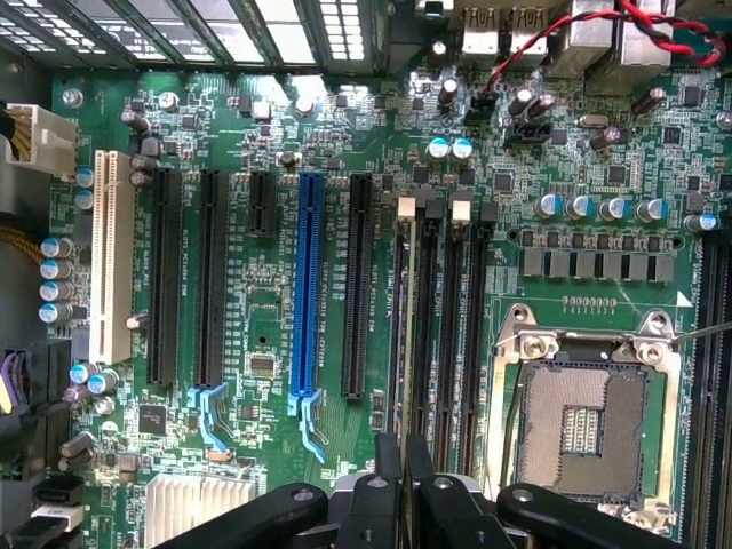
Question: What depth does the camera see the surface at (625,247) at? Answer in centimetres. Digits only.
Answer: 18.3

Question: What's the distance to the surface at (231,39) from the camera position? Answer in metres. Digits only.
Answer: 0.164

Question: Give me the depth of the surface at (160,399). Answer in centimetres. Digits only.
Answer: 19.5

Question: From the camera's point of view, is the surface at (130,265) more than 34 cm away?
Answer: no

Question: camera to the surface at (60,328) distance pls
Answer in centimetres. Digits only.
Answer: 19.5

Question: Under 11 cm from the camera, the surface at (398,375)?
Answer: no

